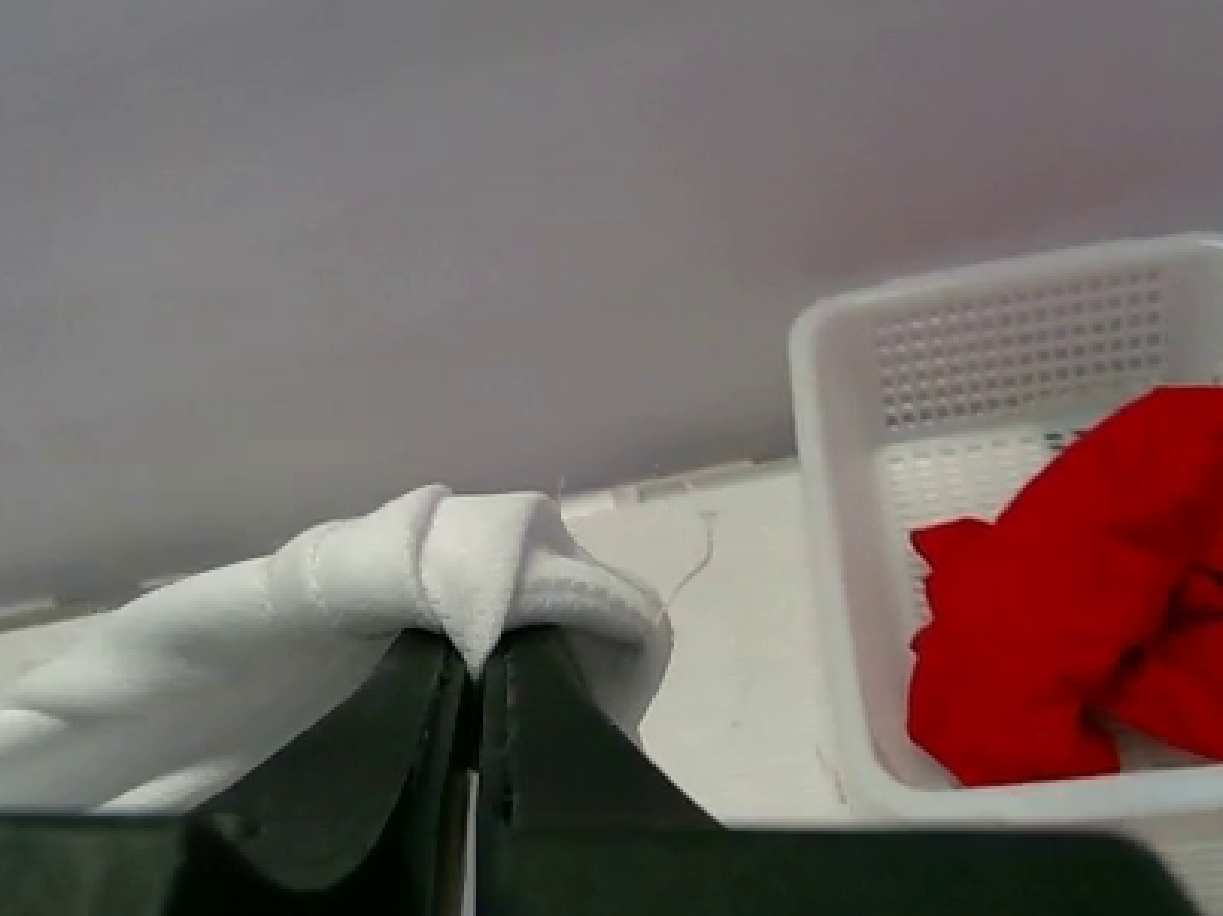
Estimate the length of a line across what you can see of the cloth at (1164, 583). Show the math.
Actual size ~ 17.6 cm
Opposite edges: (1147, 400), (1181, 747)
Size in pixels = sqrt((1181 - 1147)**2 + (747 - 400)**2) = 349 px
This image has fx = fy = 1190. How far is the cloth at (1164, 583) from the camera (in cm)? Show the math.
Depth = focal length * actual size / size in pixels = 1190 * 17.6 / 349 = 60.0 cm
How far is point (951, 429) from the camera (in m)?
0.749
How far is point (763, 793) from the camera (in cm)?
62.4
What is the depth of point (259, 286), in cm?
71.7
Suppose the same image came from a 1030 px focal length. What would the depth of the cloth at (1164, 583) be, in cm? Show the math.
Depth = focal length * actual size / size in pixels = 1030 * 17.6 / 349 = 51.9 cm
